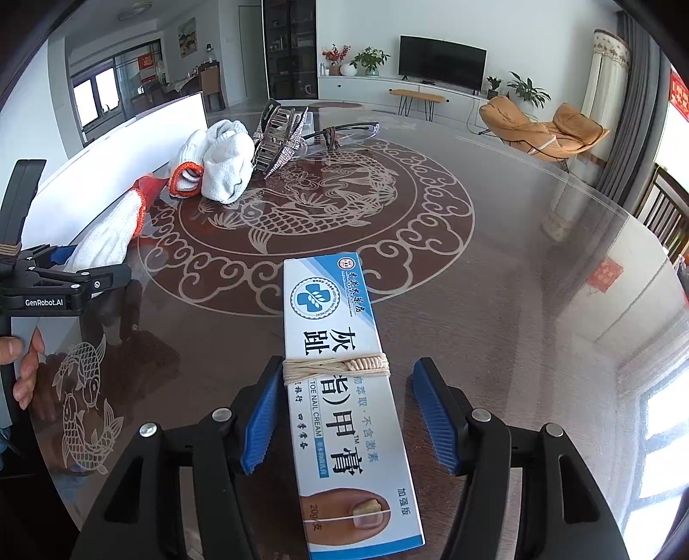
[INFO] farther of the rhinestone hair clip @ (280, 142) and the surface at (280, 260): the rhinestone hair clip @ (280, 142)
